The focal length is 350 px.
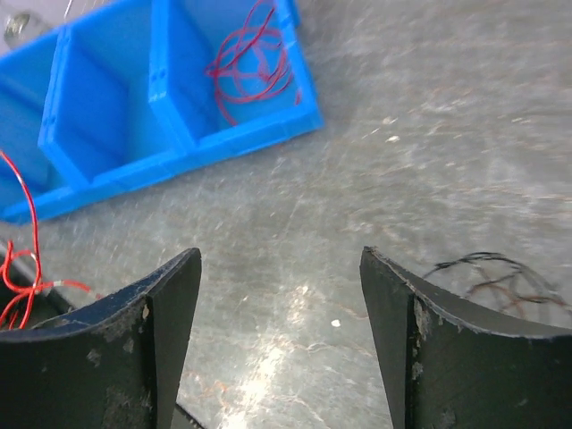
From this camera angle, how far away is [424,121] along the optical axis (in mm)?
372

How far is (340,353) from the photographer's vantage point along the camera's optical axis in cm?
31.9

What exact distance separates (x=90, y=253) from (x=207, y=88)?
0.881ft

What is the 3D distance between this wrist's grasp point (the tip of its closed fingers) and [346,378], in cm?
21.3

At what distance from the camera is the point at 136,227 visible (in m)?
0.45

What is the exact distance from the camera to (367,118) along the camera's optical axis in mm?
396

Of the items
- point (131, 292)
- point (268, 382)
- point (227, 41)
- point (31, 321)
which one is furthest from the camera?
point (227, 41)

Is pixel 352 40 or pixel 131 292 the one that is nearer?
pixel 131 292

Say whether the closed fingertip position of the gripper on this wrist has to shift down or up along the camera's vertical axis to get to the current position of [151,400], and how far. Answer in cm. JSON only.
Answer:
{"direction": "down", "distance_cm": 3.3}

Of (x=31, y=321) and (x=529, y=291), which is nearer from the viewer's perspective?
(x=529, y=291)

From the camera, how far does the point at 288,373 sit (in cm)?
32.7

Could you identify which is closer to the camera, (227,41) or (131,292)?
(131,292)

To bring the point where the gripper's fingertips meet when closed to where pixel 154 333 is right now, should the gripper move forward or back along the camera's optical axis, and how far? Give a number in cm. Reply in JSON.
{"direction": "back", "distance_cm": 5.3}

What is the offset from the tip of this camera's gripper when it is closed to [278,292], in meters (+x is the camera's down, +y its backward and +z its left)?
(0.061, -0.209, 0.004)

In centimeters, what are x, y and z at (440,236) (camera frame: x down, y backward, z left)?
(2.0, -32.6, -14.6)

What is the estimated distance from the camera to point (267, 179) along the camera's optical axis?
0.41m

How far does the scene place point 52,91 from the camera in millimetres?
423

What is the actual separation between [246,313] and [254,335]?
24 millimetres

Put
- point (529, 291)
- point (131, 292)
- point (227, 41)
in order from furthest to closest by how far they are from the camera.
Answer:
point (227, 41) → point (529, 291) → point (131, 292)

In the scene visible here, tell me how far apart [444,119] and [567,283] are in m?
0.19

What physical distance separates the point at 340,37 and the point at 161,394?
0.47m

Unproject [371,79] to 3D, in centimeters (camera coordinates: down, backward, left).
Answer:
(-16.0, -41.3, -10.3)

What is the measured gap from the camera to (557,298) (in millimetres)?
280

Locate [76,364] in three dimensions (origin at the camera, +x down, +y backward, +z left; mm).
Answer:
(26, -61, 37)

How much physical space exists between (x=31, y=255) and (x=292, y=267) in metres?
0.39

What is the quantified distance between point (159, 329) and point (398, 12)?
1.564 feet

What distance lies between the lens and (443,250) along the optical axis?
0.32 metres
